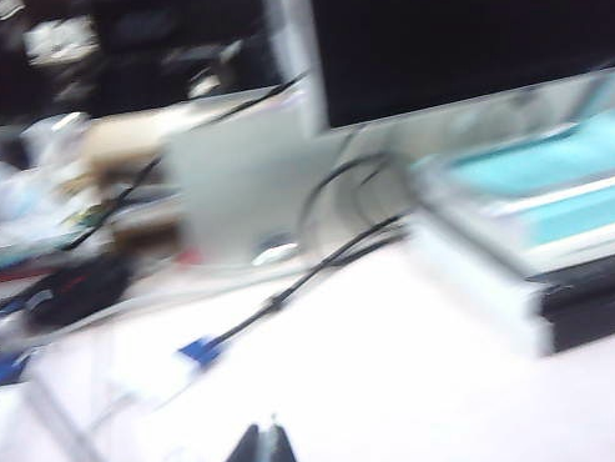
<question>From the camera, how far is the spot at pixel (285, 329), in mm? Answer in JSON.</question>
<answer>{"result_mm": 507}</answer>
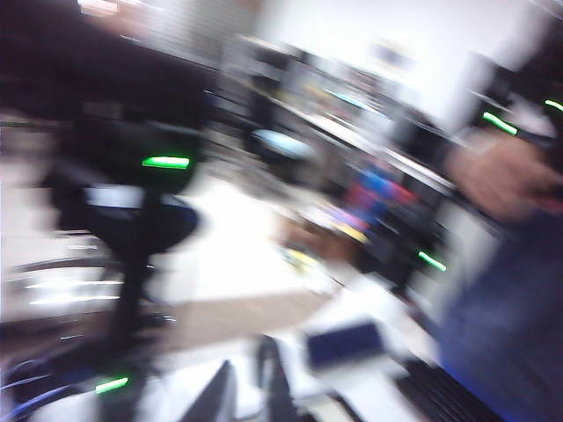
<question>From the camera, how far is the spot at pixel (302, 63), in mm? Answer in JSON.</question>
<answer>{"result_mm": 4041}</answer>
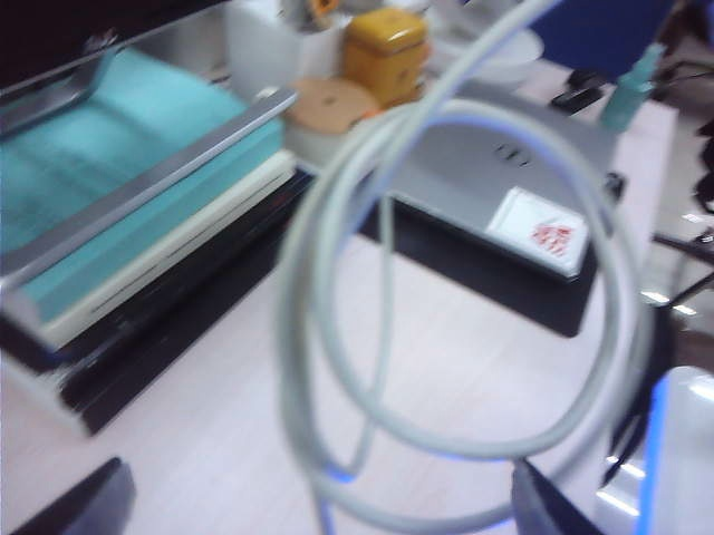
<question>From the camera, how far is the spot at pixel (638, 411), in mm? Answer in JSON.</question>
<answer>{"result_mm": 421}</answer>
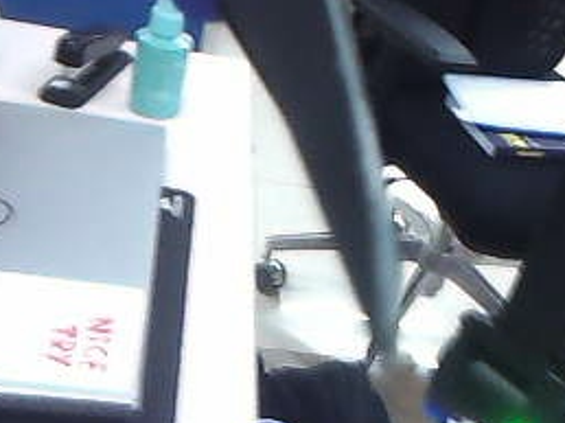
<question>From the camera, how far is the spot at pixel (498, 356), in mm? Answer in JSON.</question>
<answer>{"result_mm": 460}</answer>
